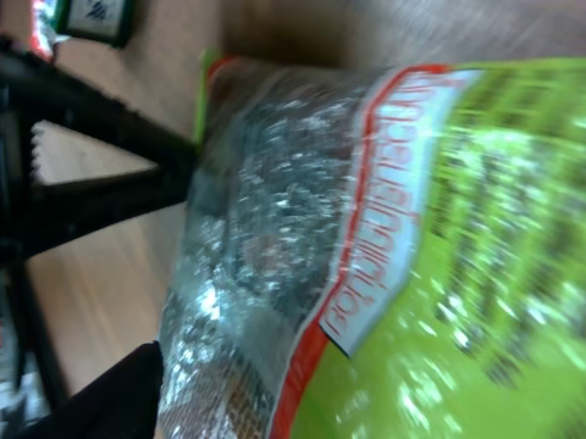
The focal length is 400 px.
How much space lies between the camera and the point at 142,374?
7.9cm

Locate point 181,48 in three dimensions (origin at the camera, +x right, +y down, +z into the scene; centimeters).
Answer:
(-4.5, -6.9, 15.6)

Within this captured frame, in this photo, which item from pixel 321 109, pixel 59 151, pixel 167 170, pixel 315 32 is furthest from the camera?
pixel 59 151

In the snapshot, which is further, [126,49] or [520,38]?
[126,49]

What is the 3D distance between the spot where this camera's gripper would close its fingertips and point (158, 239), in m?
0.11

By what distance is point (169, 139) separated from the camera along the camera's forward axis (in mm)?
128

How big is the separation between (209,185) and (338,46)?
0.06 m

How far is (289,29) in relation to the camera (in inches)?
4.50

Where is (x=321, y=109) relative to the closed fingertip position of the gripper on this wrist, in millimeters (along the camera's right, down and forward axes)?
(11, -59, -7)

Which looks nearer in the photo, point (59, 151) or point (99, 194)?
point (99, 194)

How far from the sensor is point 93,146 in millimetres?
233

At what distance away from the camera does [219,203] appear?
11.5cm

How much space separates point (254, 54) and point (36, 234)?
8.8 cm

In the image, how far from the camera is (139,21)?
180 millimetres

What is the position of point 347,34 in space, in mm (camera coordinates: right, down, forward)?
(14, -47, 101)

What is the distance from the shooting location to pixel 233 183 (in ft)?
0.36

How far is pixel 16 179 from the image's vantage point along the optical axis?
0.11m

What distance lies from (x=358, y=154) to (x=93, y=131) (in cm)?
8.0

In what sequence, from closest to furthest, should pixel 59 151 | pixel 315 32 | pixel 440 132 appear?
pixel 440 132
pixel 315 32
pixel 59 151

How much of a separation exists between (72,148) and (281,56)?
0.21 metres

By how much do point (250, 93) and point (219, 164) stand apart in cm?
2.3

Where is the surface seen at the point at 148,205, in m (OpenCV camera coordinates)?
(-0.049, -0.005, 0.133)

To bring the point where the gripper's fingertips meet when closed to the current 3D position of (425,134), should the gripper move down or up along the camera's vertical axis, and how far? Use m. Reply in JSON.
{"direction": "up", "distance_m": 0.049}

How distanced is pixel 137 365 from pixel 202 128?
0.273 ft

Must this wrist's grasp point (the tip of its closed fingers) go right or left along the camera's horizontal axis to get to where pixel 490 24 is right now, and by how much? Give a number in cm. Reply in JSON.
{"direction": "right", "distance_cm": 4.3}

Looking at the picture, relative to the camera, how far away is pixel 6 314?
1.141 feet

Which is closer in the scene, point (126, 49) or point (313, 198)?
point (313, 198)
